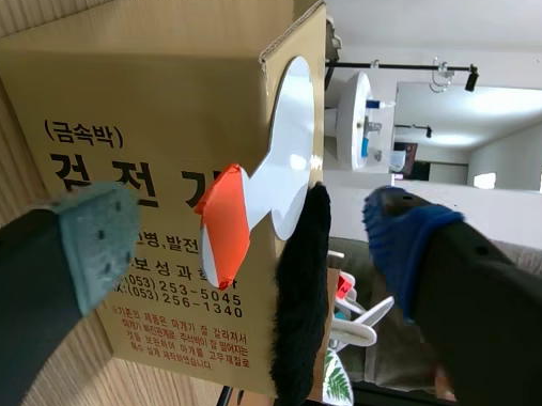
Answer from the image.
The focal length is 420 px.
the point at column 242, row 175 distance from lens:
109 mm
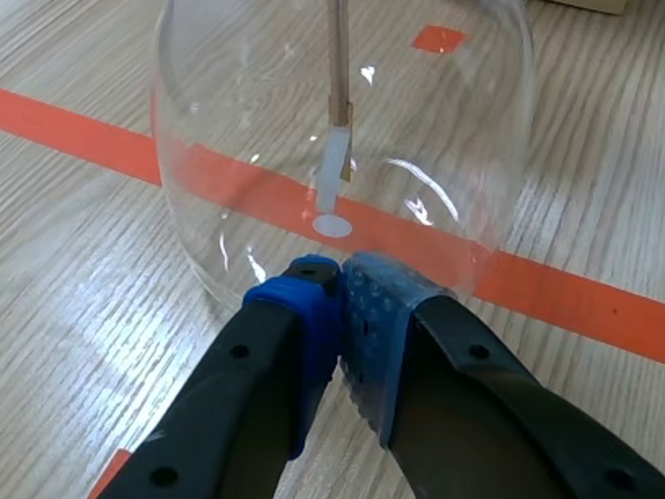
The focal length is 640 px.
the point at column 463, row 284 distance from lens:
188 mm
